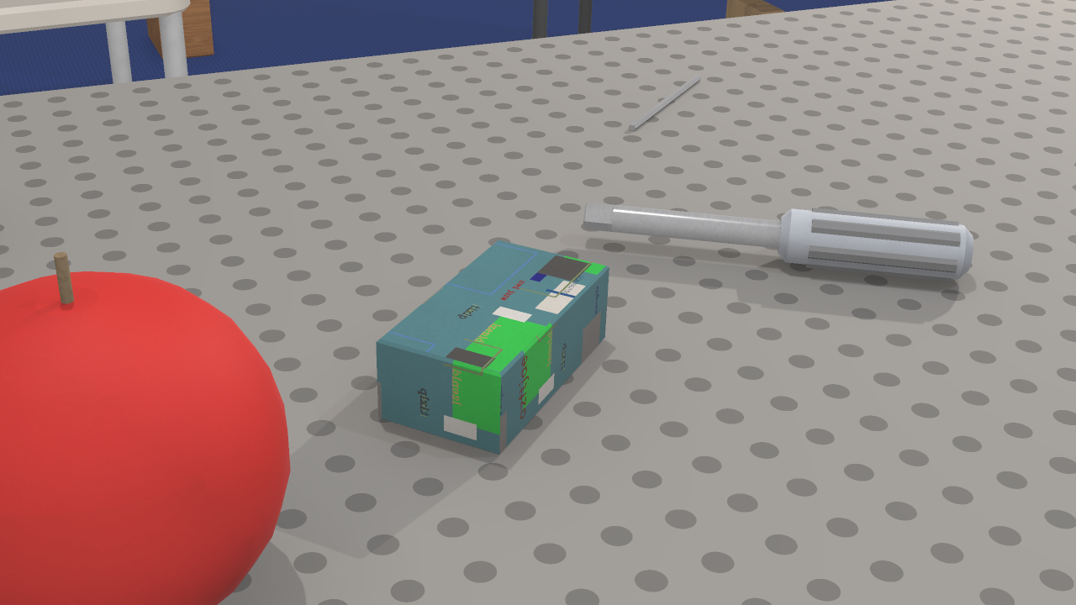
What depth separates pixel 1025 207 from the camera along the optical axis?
0.511 m

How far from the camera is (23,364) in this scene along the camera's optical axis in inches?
9.93

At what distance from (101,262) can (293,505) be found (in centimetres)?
15.5

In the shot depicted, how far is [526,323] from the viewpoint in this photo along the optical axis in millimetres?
368

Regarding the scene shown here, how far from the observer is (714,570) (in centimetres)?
31.8

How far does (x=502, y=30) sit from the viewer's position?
10.017 ft

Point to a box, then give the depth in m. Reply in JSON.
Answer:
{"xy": [492, 345], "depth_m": 0.357}

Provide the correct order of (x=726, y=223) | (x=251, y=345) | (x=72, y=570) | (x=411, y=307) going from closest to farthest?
1. (x=72, y=570)
2. (x=251, y=345)
3. (x=411, y=307)
4. (x=726, y=223)

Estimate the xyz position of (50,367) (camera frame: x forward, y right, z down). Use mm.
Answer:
(252, -92, 12)

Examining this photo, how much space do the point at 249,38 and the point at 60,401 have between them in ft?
9.256

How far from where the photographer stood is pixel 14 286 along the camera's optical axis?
0.908 feet

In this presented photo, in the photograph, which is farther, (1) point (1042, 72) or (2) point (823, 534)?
(1) point (1042, 72)

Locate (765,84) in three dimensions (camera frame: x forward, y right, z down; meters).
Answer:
(0.626, 0.106, -0.102)

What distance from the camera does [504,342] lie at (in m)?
0.358

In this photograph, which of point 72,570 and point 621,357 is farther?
point 621,357

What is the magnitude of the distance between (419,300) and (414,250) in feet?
0.118

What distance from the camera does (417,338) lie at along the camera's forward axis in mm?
359

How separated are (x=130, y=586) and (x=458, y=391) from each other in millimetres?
117
